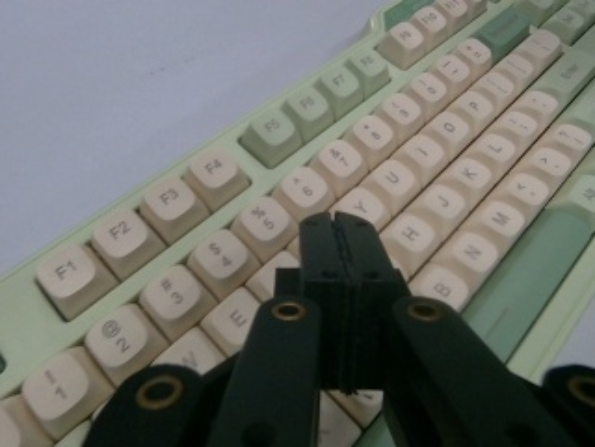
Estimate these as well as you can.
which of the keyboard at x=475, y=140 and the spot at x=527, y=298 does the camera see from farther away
The keyboard at x=475, y=140 is more distant.
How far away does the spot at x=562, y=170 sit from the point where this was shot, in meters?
Depth: 0.158 m.
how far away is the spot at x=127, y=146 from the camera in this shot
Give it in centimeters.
19.7 cm, roughly.
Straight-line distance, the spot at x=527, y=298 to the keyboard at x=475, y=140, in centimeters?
It comes to 7.3 cm.
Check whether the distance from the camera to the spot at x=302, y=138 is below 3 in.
Nope
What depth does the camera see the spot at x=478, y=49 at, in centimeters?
Maybe 19.0 cm.
